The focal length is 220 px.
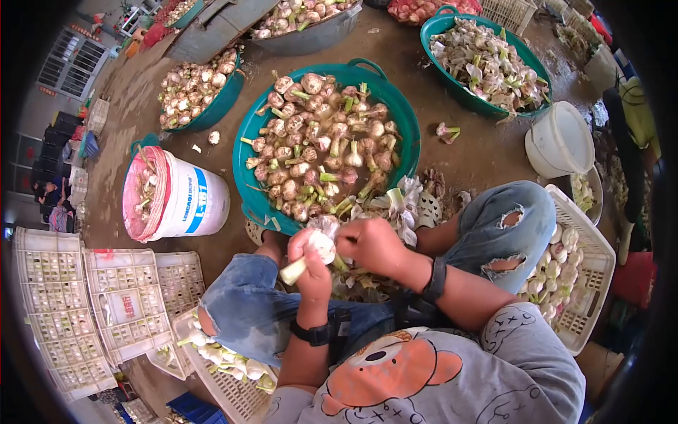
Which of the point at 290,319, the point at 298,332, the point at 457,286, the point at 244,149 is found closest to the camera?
the point at 457,286

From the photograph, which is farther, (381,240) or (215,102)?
(215,102)

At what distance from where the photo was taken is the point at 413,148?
0.522m

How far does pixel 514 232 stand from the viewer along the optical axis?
26.0 centimetres

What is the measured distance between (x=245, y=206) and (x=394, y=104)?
0.524 metres

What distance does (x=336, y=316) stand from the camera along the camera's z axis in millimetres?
351

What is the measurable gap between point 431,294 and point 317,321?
0.592 feet

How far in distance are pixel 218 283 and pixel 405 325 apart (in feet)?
1.223

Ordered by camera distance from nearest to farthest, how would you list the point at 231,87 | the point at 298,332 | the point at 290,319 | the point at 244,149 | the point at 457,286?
the point at 457,286, the point at 298,332, the point at 290,319, the point at 244,149, the point at 231,87

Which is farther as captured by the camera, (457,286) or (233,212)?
(233,212)

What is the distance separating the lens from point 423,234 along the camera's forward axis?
535 millimetres

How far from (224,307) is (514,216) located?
0.521 meters

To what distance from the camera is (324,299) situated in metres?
0.319

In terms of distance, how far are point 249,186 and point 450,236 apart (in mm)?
564

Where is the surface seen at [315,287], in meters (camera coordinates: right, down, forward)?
(-0.030, 0.108, 0.308)

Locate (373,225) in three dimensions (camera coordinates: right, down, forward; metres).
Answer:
(0.052, 0.015, 0.294)

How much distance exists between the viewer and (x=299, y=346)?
0.314 metres

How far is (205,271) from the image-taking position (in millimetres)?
837

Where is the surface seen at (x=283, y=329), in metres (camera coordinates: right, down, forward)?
(-0.097, 0.215, 0.358)

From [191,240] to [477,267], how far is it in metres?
1.066

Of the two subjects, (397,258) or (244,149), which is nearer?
(397,258)

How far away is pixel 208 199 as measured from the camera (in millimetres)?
674

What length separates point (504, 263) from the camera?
269 millimetres
